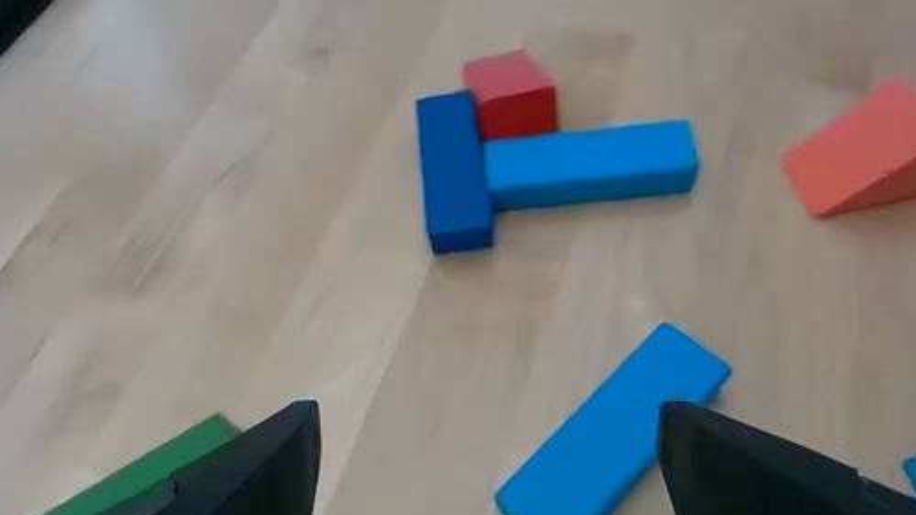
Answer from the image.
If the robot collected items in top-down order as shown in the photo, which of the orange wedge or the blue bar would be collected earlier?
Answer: the orange wedge
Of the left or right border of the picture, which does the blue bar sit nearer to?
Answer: right
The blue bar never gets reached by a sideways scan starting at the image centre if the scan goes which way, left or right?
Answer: left
